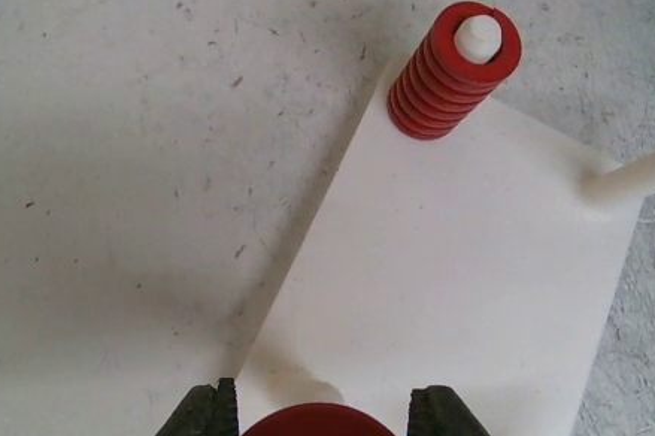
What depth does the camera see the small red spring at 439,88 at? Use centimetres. 19.6 centimetres
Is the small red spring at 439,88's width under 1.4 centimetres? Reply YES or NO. NO
